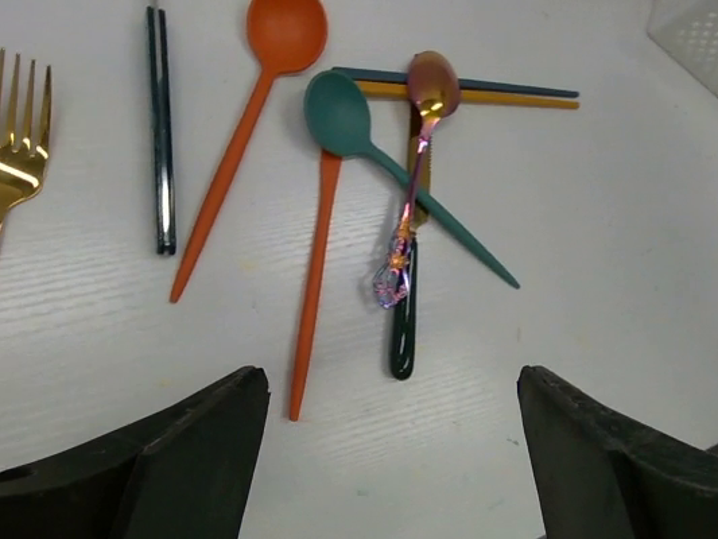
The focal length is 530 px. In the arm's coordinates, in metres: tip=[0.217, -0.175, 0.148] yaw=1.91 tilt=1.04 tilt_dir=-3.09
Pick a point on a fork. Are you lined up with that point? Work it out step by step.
Fork: pixel (12, 161)
Spot straight below the gripper: (285, 371)
Offset right in the picture ≈ -0.120 m
Offset up in the picture ≈ 0.092 m
Picture right, in the arm's axes = (cos(yaw), sin(yaw)) = (cos(1.91), sin(1.91)) = (-0.333, 0.943)
Picture up, in the arm's axes = (-sin(yaw), cos(yaw)) = (-0.943, -0.333)
Move = offset right · picture right + offset up · picture up = -0.120 · (-0.333, 0.943) + 0.092 · (-0.943, -0.333) = (-0.047, -0.144) m
New position = tip + move = (0.217, -0.175) + (-0.047, -0.144) = (0.170, -0.319) m
Distance to move = √((-0.047)² + (-0.144)²) = 0.151 m
Lined up (within 0.02 m)? 0.151 ≥ 0.02, so no
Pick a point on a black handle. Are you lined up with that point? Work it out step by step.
Black handle: pixel (402, 356)
Spot straight below the gripper: (285, 371)
Offset right in the picture ≈ 0.065 m
Offset up in the picture ≈ 0.008 m
Picture right, in the arm's axes = (cos(yaw), sin(yaw)) = (cos(1.91), sin(1.91)) = (-0.333, 0.943)
Picture up, in the arm's axes = (-sin(yaw), cos(yaw)) = (-0.943, -0.333)
Move = offset right · picture right + offset up · picture up = 0.065 · (-0.333, 0.943) + 0.008 · (-0.943, -0.333) = (-0.029, 0.059) m
New position = tip + move = (0.217, -0.175) + (-0.029, 0.059) = (0.188, -0.116) m
Distance to move = √((-0.029)² + 0.059²) = 0.066 m
Lined up (within 0.02 m)? 0.066 ≥ 0.02, so no
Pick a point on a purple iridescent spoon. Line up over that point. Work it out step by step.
Purple iridescent spoon: pixel (431, 77)
Spot straight below the gripper: (285, 371)
Offset right in the picture ≈ 0.079 m
Offset up in the picture ≈ 0.170 m
Picture right, in the arm's axes = (cos(yaw), sin(yaw)) = (cos(1.91), sin(1.91)) = (-0.333, 0.943)
Picture up, in the arm's axes = (-sin(yaw), cos(yaw)) = (-0.943, -0.333)
Move = offset right · picture right + offset up · picture up = 0.079 · (-0.333, 0.943) + 0.170 · (-0.943, -0.333) = (-0.187, 0.018) m
New position = tip + move = (0.217, -0.175) + (-0.187, 0.018) = (0.030, -0.157) m
Distance to move = √((-0.187)² + 0.018²) = 0.188 m
Already lined up (within 0.02 m)? 0.188 ≥ 0.02, so no
